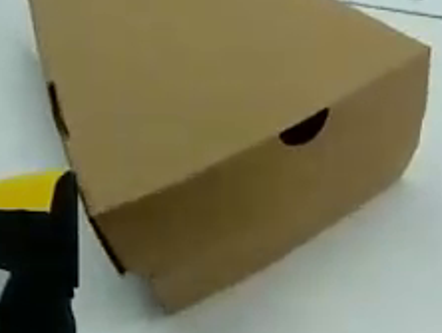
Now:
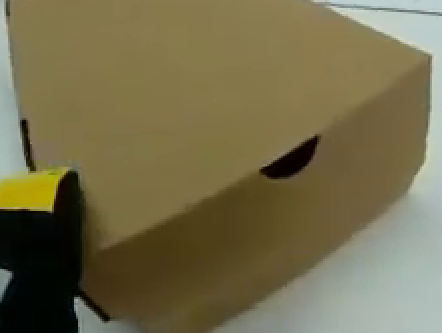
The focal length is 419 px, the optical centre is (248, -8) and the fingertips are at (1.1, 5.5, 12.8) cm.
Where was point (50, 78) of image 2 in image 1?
[71, 50]
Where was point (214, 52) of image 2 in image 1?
[228, 33]
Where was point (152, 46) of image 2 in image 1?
[170, 24]
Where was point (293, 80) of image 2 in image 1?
[302, 62]
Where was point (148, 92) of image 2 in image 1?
[166, 66]
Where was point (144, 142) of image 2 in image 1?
[161, 111]
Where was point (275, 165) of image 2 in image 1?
[289, 132]
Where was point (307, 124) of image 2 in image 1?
[312, 101]
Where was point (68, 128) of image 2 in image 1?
[87, 98]
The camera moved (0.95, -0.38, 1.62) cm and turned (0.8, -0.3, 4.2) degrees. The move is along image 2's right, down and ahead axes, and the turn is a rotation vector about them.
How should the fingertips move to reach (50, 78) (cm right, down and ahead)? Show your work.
Same point in image 1: (71, 50)
Lens distortion: too large to triangulate
Estimated depth ≈ 18.4 cm
Right of the camera ≈ -9.6 cm
Down from the camera ≈ 4.2 cm
From the fingertips = (right, down, depth) − fingertips = (-9.6, 4.2, 18.4) − (1.1, 5.5, 12.8) = (-10.7, -1.3, 5.6) cm
Between the fingers? no
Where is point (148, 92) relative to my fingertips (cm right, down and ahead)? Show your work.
Same point in image 1: (166, 66)
Lens distortion: too large to triangulate
Estimated depth ≈ 16.6 cm
Right of the camera ≈ -4.1 cm
Down from the camera ≈ 4.1 cm
From the fingertips = (right, down, depth) − fingertips = (-4.1, 4.1, 16.6) − (1.1, 5.5, 12.8) = (-5.2, -1.4, 3.8) cm
Between the fingers? no
